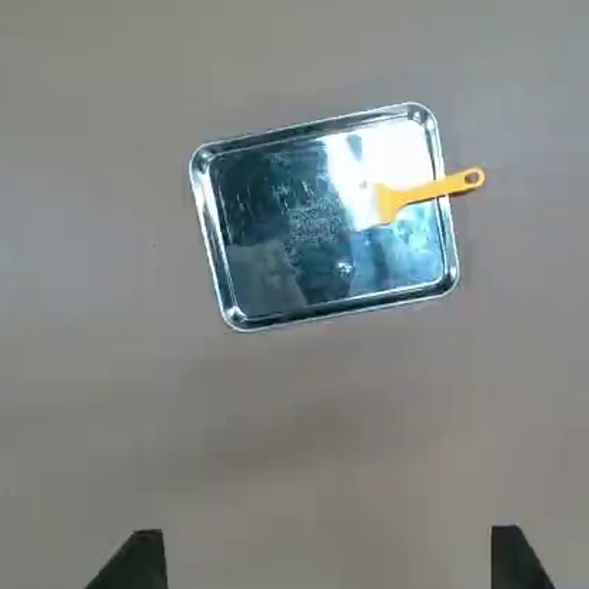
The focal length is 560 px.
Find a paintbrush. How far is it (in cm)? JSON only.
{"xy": [426, 193], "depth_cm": 58.4}
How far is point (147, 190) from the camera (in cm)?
60.8
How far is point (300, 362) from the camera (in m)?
0.639
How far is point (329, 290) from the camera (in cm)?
62.3
